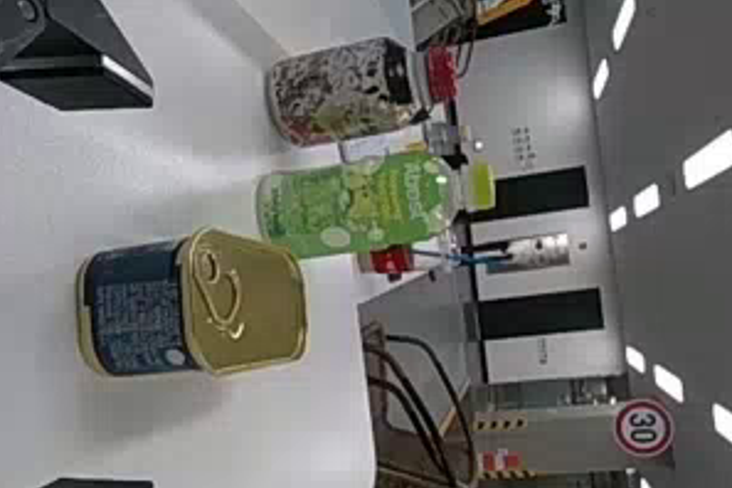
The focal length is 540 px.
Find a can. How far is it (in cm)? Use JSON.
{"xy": [191, 301], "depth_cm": 18.8}
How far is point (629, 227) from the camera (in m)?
7.185
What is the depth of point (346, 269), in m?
0.508
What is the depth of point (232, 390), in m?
0.298
